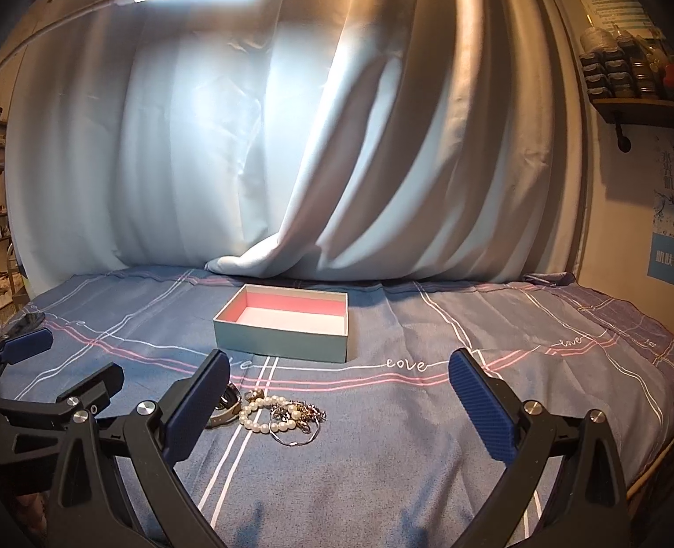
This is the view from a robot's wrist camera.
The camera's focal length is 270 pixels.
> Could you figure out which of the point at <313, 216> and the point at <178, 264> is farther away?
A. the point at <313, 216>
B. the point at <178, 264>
B
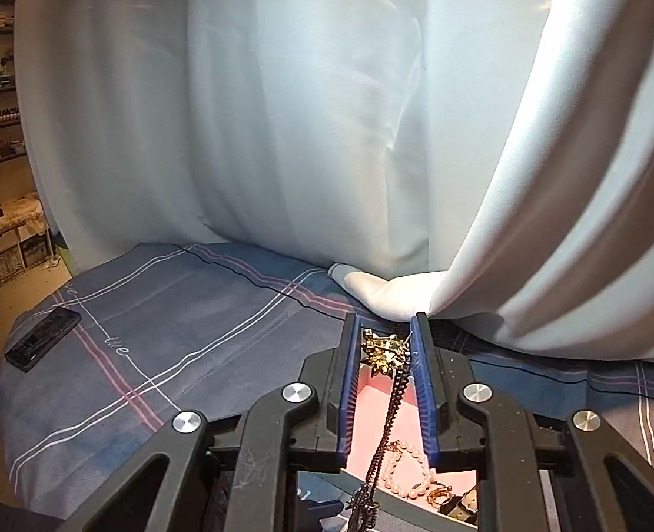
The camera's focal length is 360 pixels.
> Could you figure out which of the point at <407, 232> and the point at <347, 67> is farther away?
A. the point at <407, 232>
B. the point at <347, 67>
A
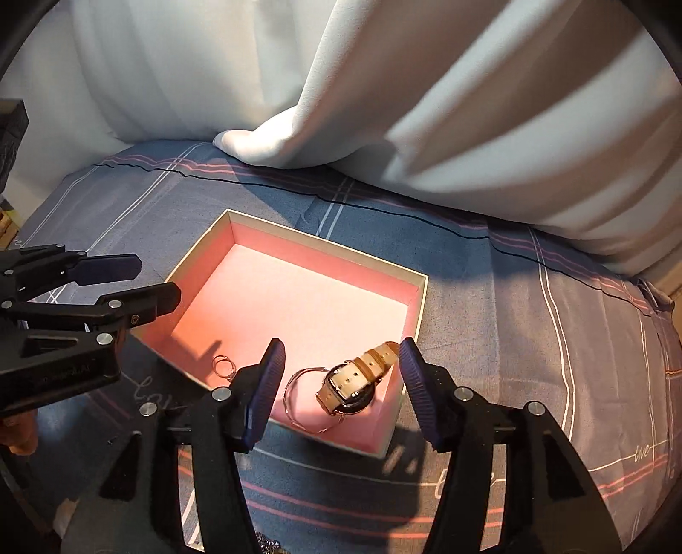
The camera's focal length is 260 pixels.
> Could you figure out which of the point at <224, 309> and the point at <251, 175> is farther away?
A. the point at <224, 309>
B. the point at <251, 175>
B
